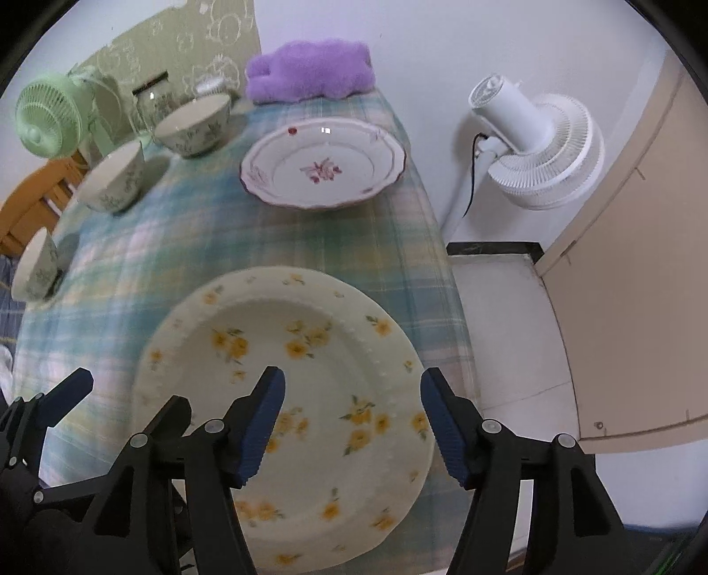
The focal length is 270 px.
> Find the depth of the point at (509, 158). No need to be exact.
17 in.
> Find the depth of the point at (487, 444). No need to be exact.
3 in.
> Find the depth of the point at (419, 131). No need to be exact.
22 in.
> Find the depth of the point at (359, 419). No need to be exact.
6 in.
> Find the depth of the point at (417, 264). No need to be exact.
9 in.
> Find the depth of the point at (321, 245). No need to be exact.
10 in.
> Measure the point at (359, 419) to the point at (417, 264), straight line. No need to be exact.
5 in.
